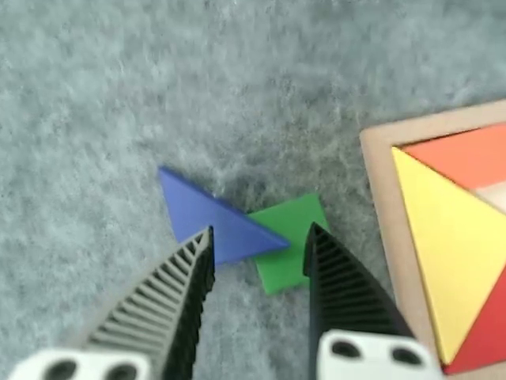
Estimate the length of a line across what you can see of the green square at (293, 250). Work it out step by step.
Actual span: about 3.7 cm
Opposite edges: (278, 204), (305, 283)
Span in the image = sqrt((305 - 278)^2 + (283 - 204)^2) = 83 px
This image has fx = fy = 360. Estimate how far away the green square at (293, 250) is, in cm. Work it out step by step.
Depth = focal length * actual span / span in the image = 360 * 3.7 / 83 = 16.0 cm
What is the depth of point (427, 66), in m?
0.173
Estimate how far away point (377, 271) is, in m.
0.167
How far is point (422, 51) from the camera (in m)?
0.174
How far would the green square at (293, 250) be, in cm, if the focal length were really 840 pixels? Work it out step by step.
Depth = focal length * actual span / span in the image = 840 * 3.7 / 83 = 37.4 cm
